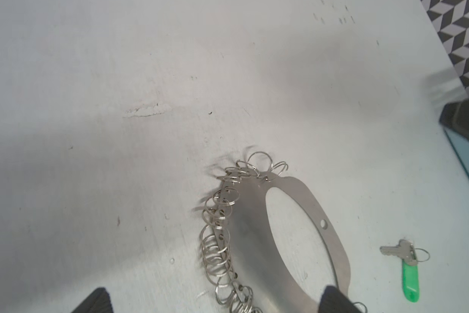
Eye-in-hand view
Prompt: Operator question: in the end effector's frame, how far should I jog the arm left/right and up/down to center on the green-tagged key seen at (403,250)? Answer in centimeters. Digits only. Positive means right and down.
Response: [22.2, 13.6]

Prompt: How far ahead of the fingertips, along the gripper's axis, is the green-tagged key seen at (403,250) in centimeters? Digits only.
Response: 14.5

